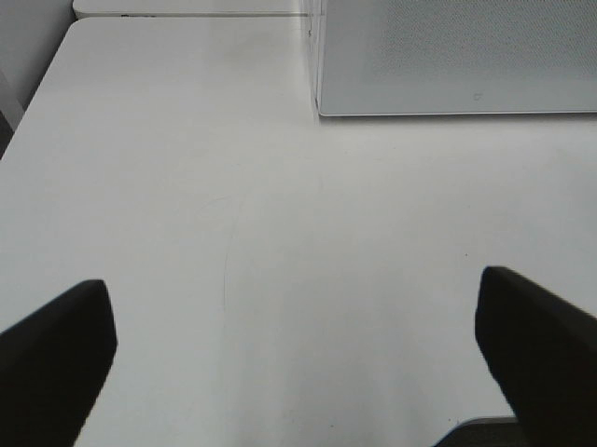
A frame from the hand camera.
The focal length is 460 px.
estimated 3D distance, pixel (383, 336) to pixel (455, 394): 2.6 in
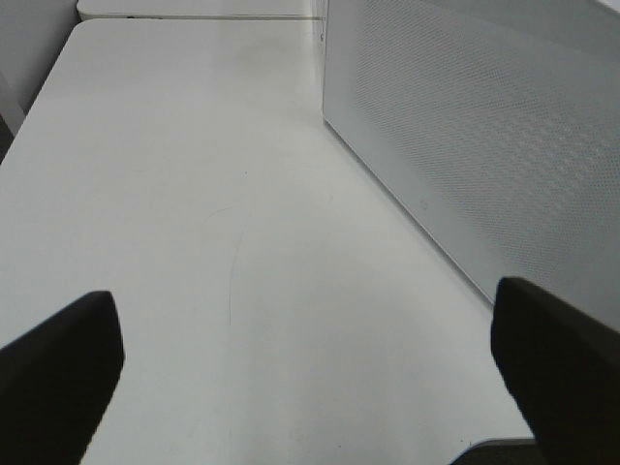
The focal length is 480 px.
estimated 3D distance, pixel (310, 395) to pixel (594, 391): 11.3 in
